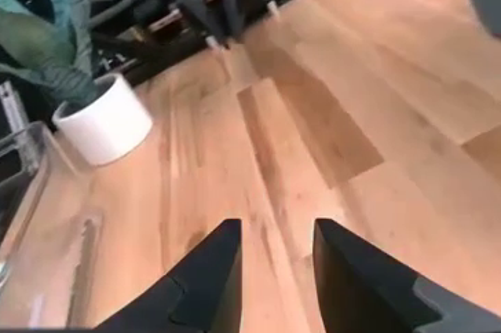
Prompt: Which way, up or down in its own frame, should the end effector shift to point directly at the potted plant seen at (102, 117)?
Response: down

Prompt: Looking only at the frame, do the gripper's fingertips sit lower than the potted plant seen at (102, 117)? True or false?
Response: true

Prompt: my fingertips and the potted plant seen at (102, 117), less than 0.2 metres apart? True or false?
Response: false

